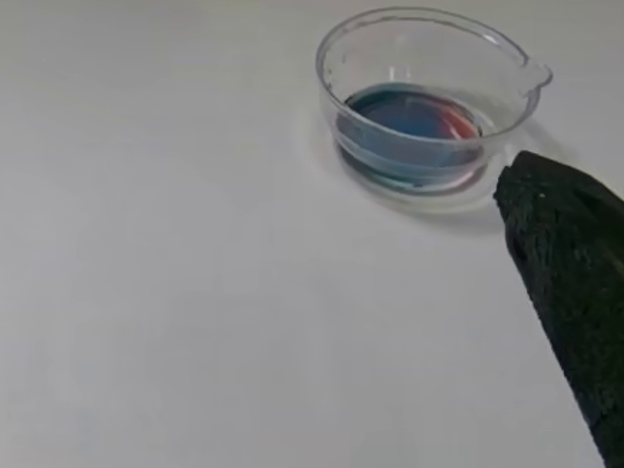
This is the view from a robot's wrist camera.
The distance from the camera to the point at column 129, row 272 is 357 millimetres.
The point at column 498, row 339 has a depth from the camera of 361 millimetres.
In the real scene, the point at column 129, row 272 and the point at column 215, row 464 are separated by 87 millimetres, point to point.
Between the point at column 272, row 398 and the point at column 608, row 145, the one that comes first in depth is the point at column 272, row 398.
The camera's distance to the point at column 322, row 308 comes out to 359 millimetres.
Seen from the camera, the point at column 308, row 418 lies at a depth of 326 millimetres.
